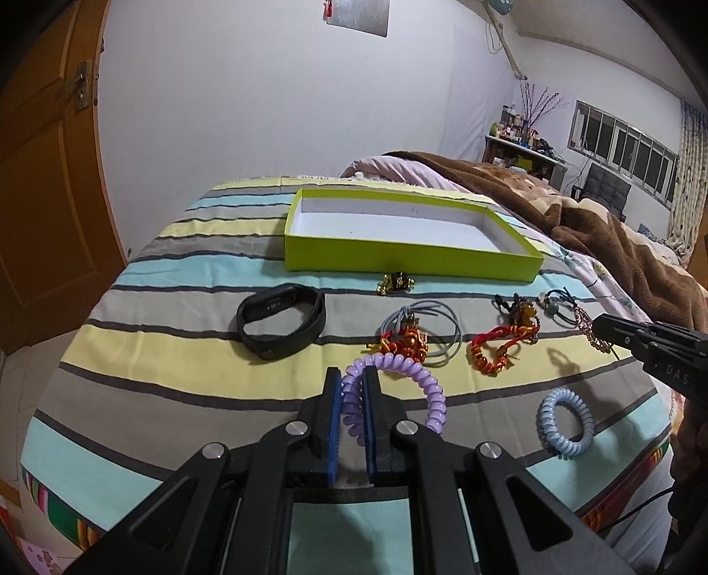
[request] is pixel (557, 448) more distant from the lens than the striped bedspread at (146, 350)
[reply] no
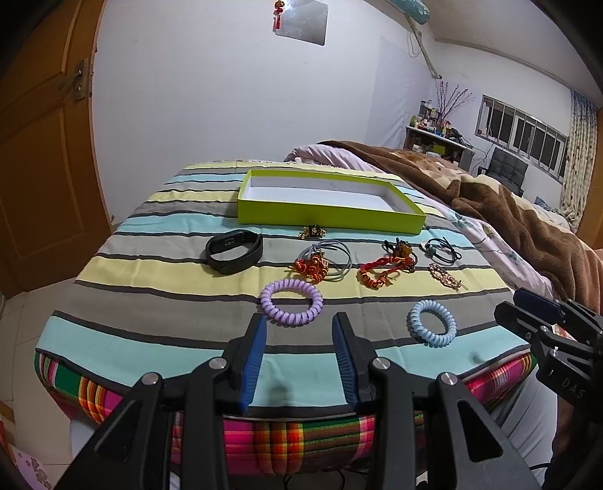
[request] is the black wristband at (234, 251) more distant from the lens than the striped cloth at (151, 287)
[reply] yes
